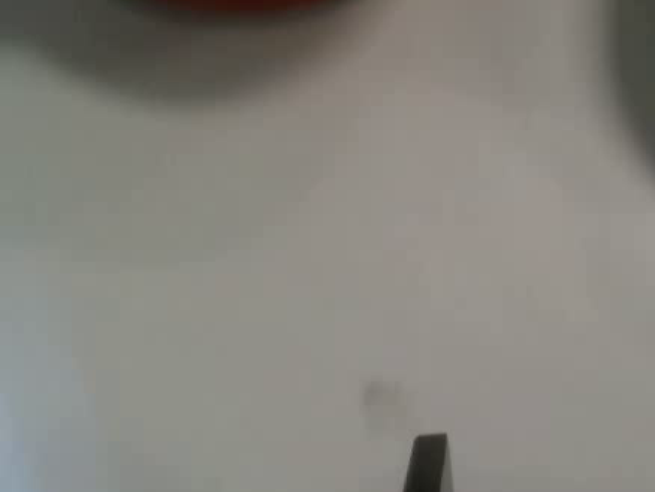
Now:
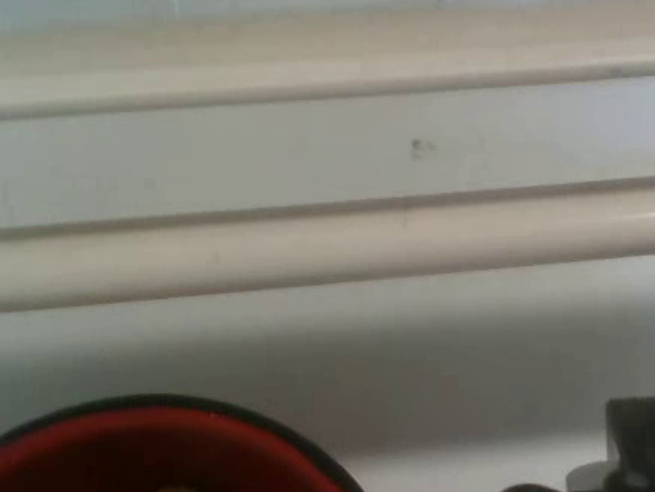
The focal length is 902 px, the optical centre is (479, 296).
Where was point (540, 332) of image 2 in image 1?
out of view
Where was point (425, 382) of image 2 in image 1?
out of view
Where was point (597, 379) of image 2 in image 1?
out of view
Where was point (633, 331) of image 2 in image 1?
out of view
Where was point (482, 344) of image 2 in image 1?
out of view
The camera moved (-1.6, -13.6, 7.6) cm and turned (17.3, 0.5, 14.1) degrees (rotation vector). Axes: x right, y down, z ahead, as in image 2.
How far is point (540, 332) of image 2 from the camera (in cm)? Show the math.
Same point in image 1: out of view, so can't triangulate
Depth ≈ 34.0 cm
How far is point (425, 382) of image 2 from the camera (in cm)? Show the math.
Same point in image 1: out of view, so can't triangulate
Depth ≈ 33.2 cm
